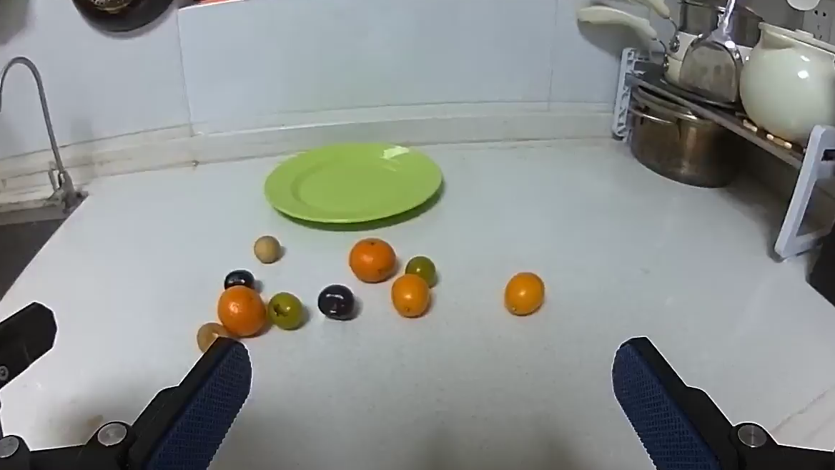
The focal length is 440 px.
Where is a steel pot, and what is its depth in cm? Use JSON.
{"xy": [673, 141], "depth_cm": 55.8}
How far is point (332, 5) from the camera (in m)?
0.566
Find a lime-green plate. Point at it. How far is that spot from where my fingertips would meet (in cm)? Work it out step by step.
Where the fingertips would meet: at (435, 329), depth ≈ 12.9 cm
Lime-green plate: at (344, 183), depth ≈ 54.7 cm
Forward = object depth - fingertip depth = 54.7 - 12.9 = 41.8 cm
Right of the fingertips ≈ -11.2 cm
Down from the fingertips ≈ -6.7 cm
Straight-line distance = √(forward² + right² + down²) = √(41.8² + (-11.2)² + (-6.7)²) = 43.8 cm
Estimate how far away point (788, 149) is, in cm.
37.3
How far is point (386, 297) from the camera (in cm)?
36.5
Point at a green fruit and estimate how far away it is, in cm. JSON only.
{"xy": [423, 267], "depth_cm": 36.8}
